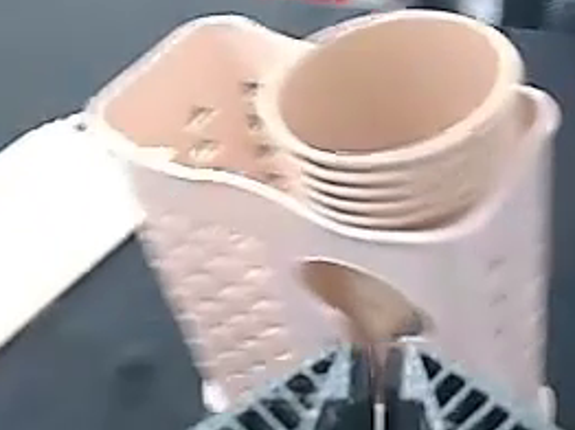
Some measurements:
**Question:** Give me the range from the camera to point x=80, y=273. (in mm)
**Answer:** I'd say 509mm.

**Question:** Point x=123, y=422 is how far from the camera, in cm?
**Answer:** Somewhere near 43.7cm.

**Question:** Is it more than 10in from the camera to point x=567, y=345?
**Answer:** yes

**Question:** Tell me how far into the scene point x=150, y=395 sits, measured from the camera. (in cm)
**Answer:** The depth is 44.4cm.

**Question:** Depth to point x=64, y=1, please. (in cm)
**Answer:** The depth is 70.2cm.

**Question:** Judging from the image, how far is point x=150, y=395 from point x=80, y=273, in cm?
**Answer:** approx 9.2cm

